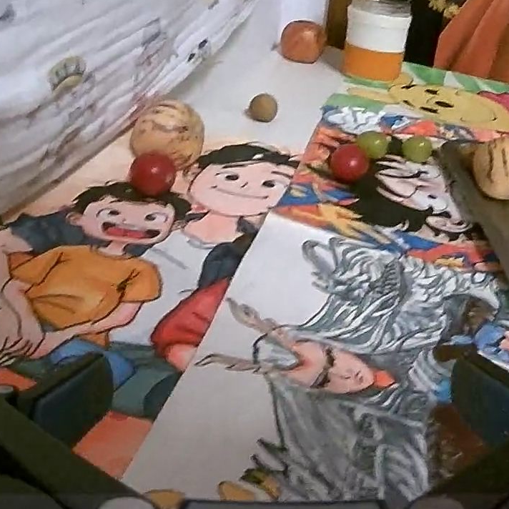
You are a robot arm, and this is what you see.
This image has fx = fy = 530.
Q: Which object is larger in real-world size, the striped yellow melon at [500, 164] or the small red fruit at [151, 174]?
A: striped yellow melon
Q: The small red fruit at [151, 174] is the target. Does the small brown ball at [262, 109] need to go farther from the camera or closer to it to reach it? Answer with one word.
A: closer
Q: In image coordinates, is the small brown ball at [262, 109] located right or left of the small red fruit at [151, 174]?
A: right
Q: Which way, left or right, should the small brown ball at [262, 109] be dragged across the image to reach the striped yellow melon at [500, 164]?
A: right
